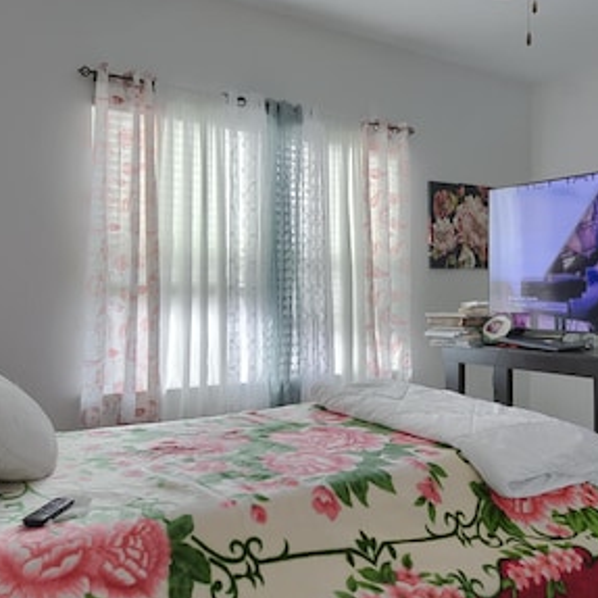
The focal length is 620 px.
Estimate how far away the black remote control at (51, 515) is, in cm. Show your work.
Edges: (24, 527), (72, 497)
Physical size across the view: about 11.1 cm
Size in pixels = sqrt((72 - 24)^2 + (527 - 497)^2) = 57 px
Distance = focal length * physical size / size in pixels = 620 * 11.1 / 57 = 120.7 cm
